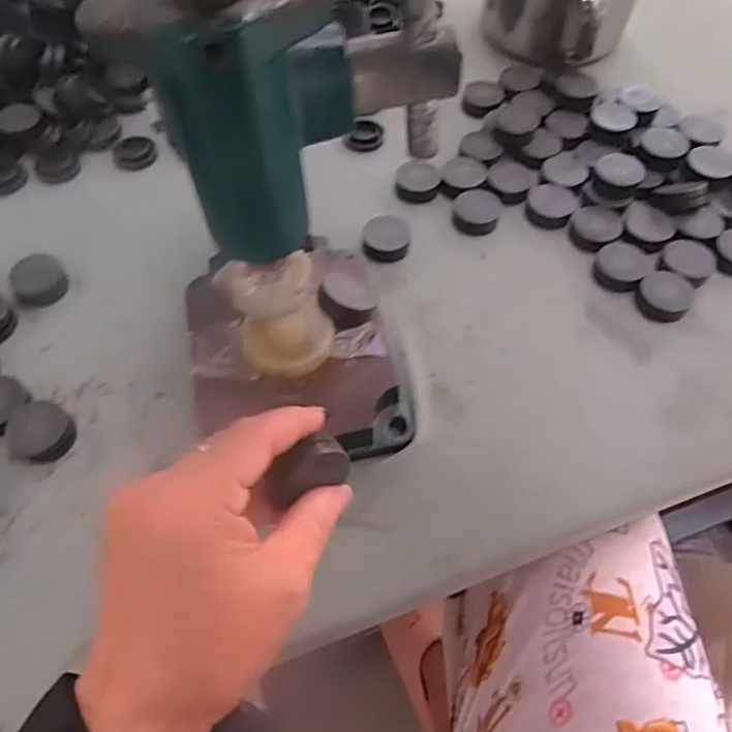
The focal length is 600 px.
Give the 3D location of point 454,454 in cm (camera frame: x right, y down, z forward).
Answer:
(5.0, 5.0, 33.5)

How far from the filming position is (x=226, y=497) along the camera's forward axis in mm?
197

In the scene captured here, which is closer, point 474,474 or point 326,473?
point 326,473

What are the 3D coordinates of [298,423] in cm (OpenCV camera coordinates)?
(-2.6, 2.2, 23.3)

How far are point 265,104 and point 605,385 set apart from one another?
25.9cm

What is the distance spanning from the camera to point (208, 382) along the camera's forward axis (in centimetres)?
32.7

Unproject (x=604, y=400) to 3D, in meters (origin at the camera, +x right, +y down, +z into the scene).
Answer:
(0.142, 0.021, 0.356)

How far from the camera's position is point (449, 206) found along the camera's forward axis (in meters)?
0.432

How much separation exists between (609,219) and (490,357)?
14.2 cm

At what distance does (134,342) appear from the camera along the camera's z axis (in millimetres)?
381

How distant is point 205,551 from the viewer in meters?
0.190

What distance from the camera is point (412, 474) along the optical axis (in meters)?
0.327

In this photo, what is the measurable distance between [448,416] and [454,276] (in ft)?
0.351

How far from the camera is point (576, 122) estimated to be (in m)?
0.470

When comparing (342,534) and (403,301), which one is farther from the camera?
(403,301)

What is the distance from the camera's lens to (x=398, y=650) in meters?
0.714

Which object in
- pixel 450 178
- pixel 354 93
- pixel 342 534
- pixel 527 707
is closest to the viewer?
pixel 354 93

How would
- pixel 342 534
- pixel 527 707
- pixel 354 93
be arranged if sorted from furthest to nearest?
pixel 527 707
pixel 342 534
pixel 354 93

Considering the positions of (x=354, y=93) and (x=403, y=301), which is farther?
(x=403, y=301)

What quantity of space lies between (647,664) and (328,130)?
316 millimetres

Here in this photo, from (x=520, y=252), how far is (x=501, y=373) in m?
0.101

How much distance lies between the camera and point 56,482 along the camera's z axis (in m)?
0.333

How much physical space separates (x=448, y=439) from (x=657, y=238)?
214 mm
